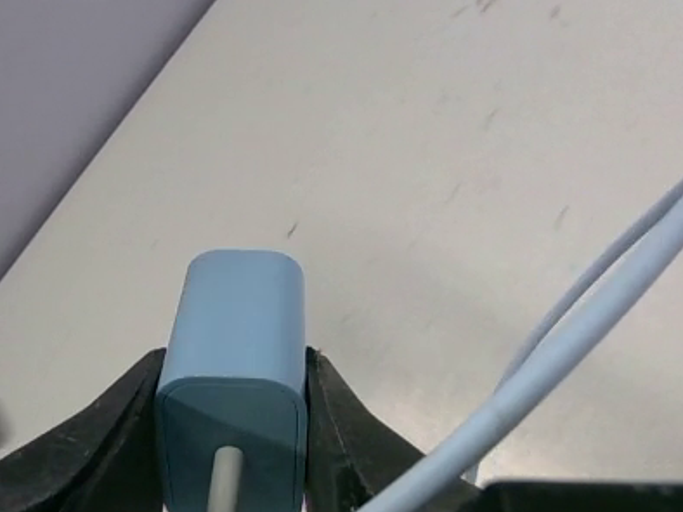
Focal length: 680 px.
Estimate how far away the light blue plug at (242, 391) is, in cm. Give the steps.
Real size ≈ 2.5 cm
Edge pixels: (158, 391), (302, 391)
Size in pixels = 302 - 158 = 144 px
Depth = focal length * real size / size in pixels = 680 * 2.5 / 144 = 11.8 cm
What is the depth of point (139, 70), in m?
0.605
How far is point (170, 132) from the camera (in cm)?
55.9
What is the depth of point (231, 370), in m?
0.117
